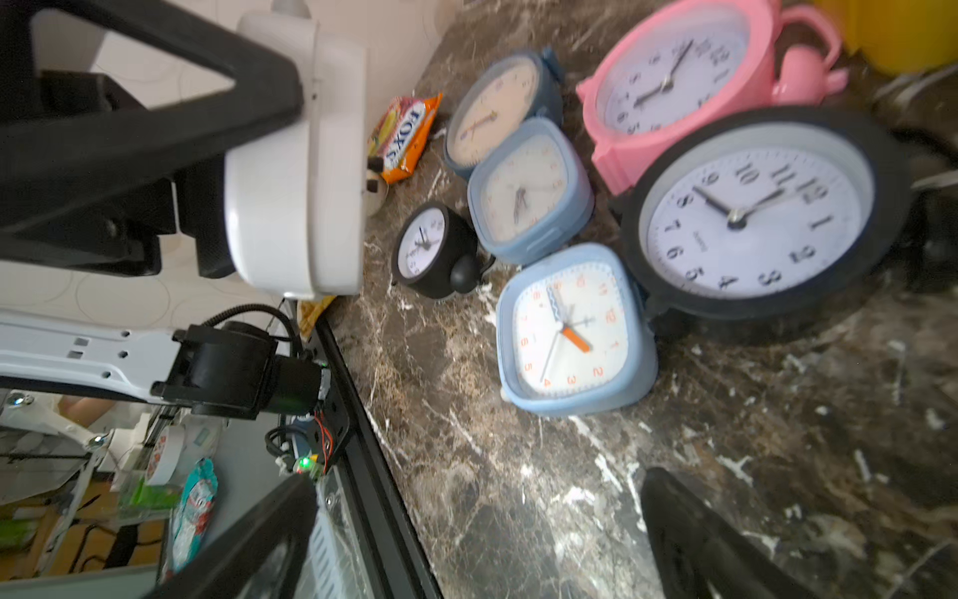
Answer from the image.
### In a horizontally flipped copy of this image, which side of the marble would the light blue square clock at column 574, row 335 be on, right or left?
Right

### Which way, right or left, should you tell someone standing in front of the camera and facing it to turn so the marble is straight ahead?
Left

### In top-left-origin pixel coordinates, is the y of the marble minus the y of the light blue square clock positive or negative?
Positive

